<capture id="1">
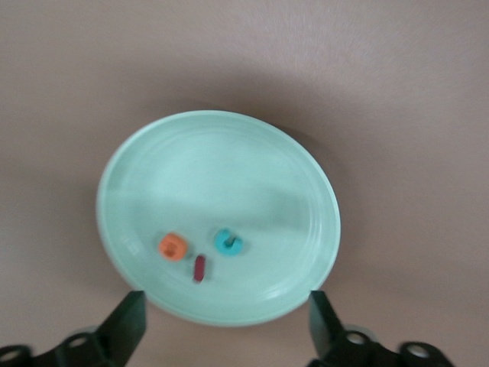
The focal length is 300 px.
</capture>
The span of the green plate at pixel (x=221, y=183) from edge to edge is 19.5 cm.
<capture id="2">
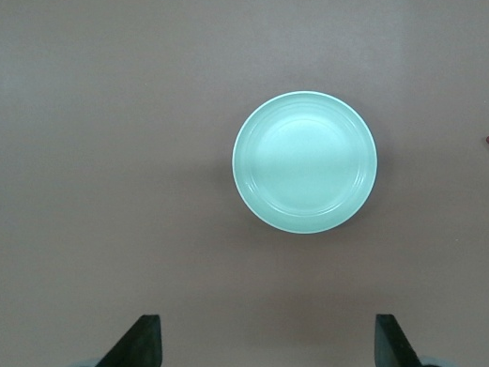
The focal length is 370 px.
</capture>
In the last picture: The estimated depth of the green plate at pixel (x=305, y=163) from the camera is 51.6 cm.
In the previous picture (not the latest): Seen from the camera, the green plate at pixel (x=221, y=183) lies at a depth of 24.5 cm.
